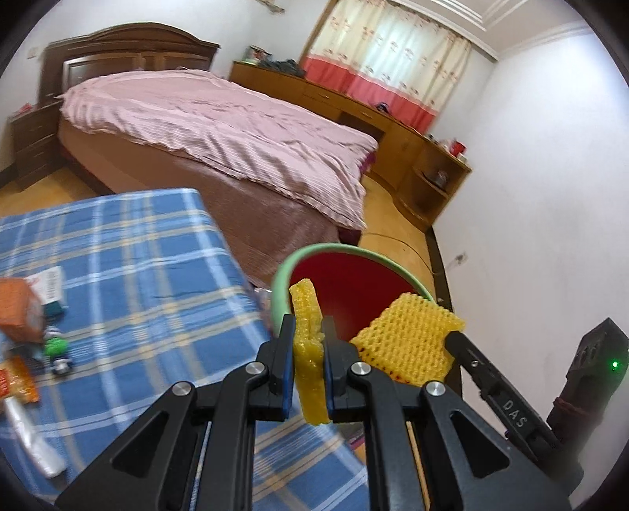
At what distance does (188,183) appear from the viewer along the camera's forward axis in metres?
0.682

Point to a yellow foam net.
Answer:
(309, 354)

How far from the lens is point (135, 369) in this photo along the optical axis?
0.503 ft

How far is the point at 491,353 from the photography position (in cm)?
79.4

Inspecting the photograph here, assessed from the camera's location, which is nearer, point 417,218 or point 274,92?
point 417,218

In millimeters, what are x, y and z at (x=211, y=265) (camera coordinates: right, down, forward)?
(-120, 6, 272)

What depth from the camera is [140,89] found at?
38.30 inches

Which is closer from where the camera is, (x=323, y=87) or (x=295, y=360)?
(x=295, y=360)

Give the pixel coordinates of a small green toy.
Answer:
[55, 348]

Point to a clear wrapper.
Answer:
(32, 444)

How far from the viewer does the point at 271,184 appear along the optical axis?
2.156 ft

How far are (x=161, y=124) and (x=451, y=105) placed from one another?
3.170 meters

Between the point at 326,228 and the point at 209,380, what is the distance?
0.569 m

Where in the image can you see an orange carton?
(18, 311)

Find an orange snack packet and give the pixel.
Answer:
(16,381)

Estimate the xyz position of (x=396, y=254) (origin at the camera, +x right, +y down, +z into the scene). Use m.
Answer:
(0.612, -0.042, 1.676)

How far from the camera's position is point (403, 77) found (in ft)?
7.339

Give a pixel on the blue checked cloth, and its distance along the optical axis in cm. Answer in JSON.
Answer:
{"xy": [138, 252], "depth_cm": 23.7}

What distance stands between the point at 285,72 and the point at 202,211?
3081 mm

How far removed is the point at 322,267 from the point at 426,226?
2.156 m

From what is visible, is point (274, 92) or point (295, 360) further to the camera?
point (274, 92)

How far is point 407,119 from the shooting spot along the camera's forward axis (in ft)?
8.253

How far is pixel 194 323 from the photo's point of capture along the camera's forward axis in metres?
0.212
